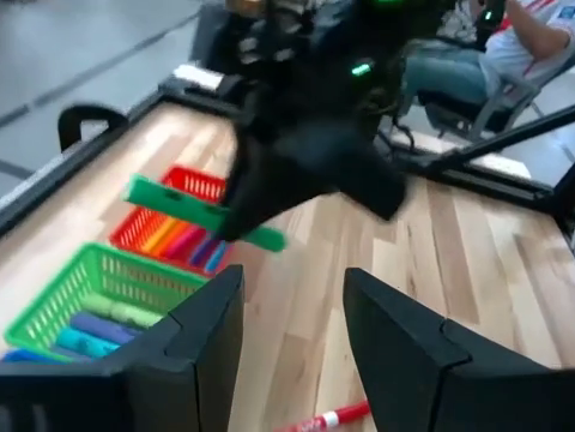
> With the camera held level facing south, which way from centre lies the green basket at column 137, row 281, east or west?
East
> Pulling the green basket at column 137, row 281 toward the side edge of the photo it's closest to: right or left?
Left
